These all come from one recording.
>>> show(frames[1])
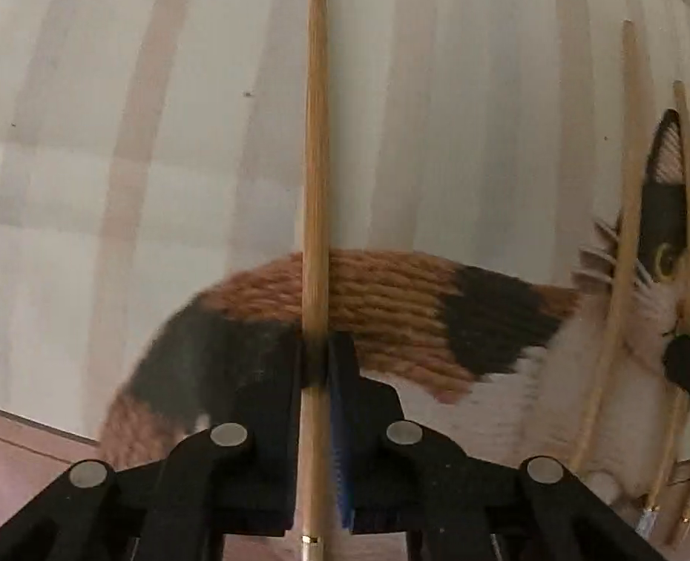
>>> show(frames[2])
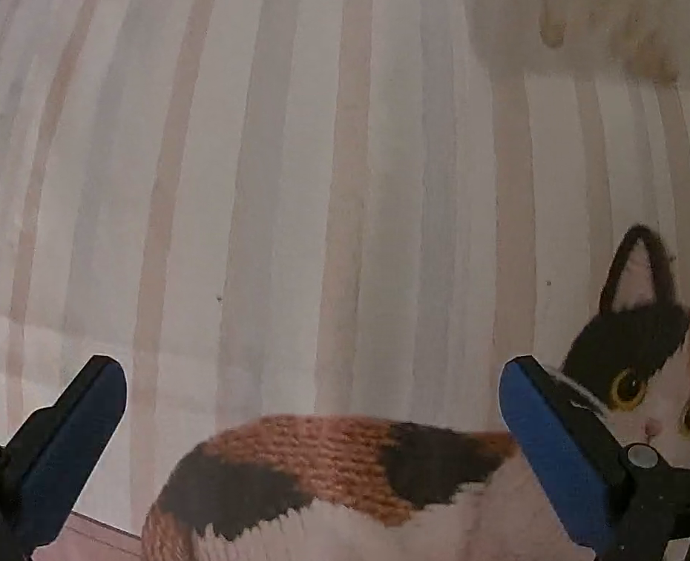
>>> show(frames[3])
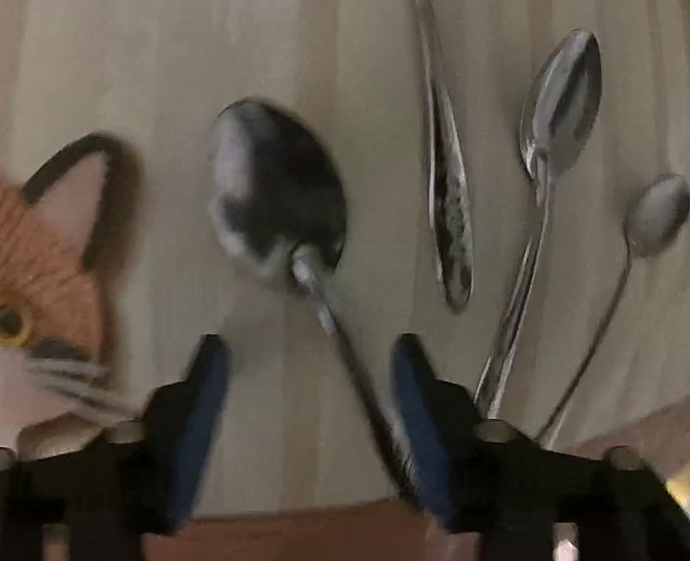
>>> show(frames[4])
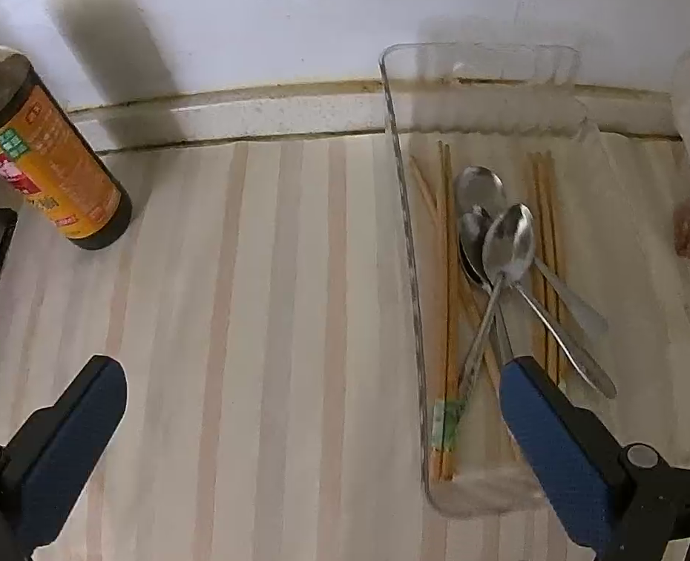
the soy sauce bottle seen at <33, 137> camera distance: 8.2 inches.
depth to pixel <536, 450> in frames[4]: 3.7 inches.
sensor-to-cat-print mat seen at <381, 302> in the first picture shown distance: 5.3 inches.
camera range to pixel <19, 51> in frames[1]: 4.6 inches.
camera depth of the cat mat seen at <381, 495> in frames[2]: 6.2 inches.
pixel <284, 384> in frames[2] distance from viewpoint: 6.6 inches.
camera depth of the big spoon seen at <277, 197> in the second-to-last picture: 4.2 inches.
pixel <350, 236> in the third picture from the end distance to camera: 6.6 inches.
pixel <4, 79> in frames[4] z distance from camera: 7.1 inches.
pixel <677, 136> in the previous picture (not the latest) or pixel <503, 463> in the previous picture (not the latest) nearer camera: Pixel <503, 463> in the previous picture (not the latest).
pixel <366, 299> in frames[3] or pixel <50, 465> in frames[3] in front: Pixel <50, 465> in frames[3].
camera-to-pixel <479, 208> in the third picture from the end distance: 6.4 inches.
